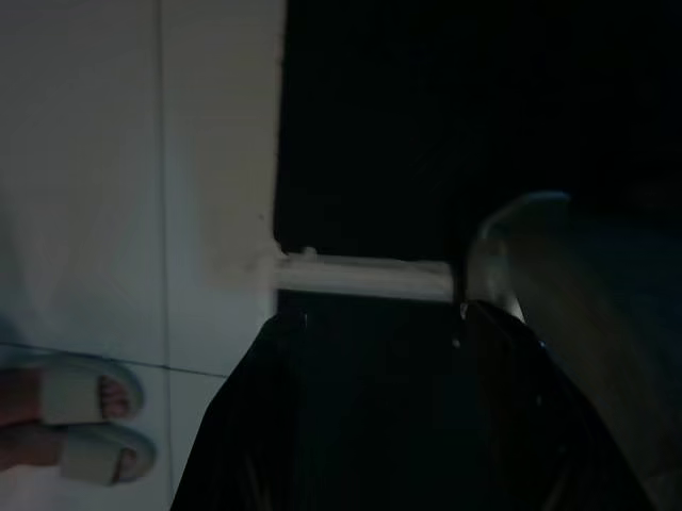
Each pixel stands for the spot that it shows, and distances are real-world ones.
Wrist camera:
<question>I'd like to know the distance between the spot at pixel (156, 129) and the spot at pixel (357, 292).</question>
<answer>14.0in</answer>
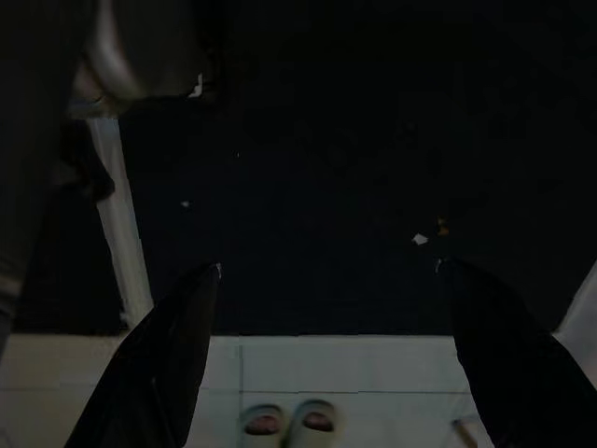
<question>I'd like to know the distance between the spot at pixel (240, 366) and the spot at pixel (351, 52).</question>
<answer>26.1in</answer>
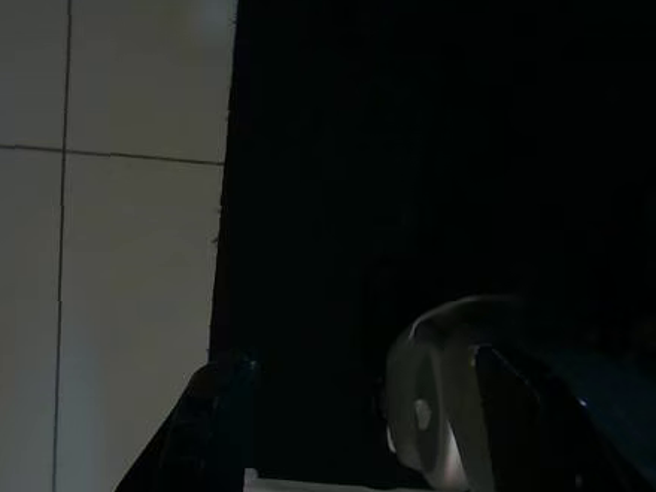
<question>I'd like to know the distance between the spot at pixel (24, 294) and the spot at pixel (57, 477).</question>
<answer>8.4in</answer>
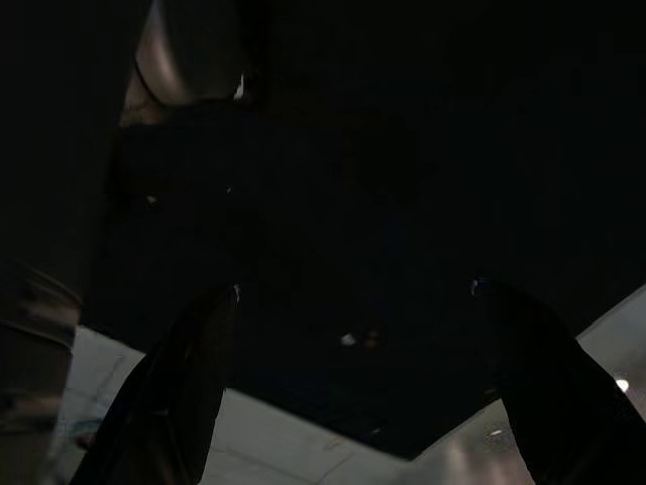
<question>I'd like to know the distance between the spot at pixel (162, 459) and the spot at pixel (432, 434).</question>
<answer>37.8in</answer>
